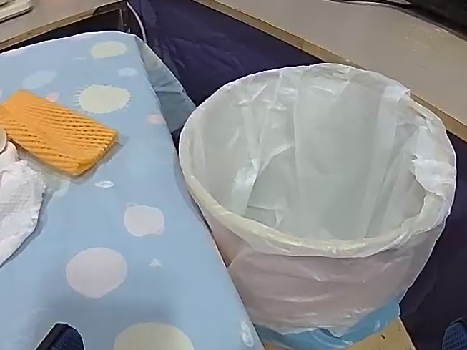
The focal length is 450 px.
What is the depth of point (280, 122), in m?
0.497
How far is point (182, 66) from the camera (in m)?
0.923
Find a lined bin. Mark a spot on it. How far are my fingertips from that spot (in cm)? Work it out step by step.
Where the fingertips would meet: pixel (269, 326), depth ≈ 12.9 cm
Lined bin: pixel (317, 195), depth ≈ 56.1 cm
Forward = object depth − fingertip depth = 56.1 − 12.9 = 43.2 cm
Right of the fingertips ≈ 6.4 cm
Down from the fingertips ≈ -4.8 cm
Distance = √(forward² + right² + down²) = √(43.2² + 6.4² + (-4.8)²) = 43.9 cm
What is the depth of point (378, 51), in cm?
50.7
